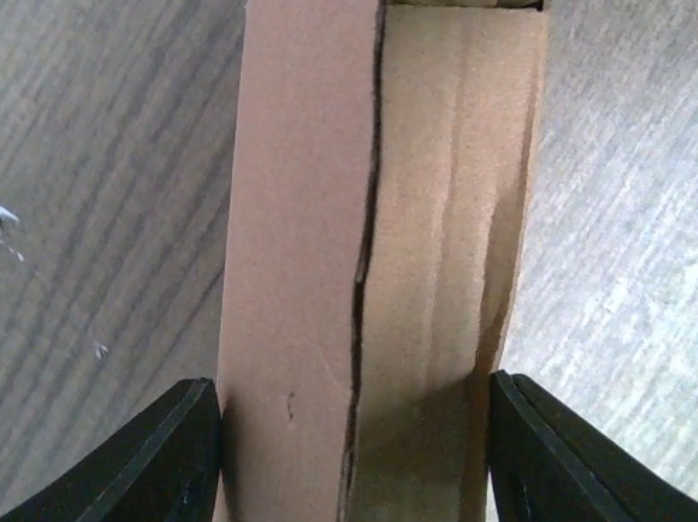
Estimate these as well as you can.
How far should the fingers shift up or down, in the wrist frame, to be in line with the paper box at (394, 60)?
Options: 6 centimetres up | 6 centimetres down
6 centimetres up
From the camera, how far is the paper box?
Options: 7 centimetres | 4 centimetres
7 centimetres
